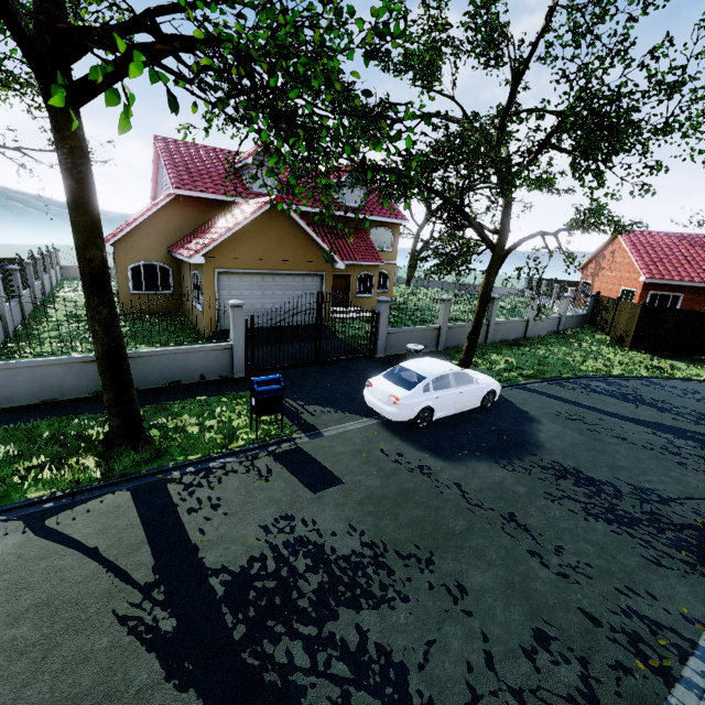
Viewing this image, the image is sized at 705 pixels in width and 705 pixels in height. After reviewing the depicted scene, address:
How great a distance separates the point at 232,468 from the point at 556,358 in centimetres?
1559

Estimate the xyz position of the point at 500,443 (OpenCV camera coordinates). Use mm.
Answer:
(3760, 2306, 8945)

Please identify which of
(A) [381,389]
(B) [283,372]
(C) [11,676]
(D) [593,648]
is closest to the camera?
(C) [11,676]

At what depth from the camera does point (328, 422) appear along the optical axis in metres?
9.34

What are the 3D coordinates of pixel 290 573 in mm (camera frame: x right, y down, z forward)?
(-883, 3133, 5000)

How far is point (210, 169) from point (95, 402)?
629 inches

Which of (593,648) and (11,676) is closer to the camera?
(11,676)

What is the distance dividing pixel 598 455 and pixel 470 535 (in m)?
5.00

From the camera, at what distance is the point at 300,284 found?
16750 millimetres

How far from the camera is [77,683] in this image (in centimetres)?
362

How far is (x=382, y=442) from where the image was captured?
8.59 m

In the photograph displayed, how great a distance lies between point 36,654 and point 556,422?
11.5 m

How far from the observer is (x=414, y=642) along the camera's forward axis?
4.25 meters

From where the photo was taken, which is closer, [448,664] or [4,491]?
[448,664]

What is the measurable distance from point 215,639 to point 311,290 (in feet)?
47.6

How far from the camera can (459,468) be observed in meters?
7.76

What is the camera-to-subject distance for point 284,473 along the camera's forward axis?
7172mm

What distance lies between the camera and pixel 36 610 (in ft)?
14.0

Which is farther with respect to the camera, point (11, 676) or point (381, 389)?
point (381, 389)

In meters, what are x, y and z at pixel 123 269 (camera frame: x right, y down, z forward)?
(-11.45, -4.17, 17.66)

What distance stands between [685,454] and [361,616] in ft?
31.8

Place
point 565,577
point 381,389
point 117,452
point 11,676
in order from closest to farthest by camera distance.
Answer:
point 11,676 < point 565,577 < point 117,452 < point 381,389

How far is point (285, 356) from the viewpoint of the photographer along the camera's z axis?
45.3 ft
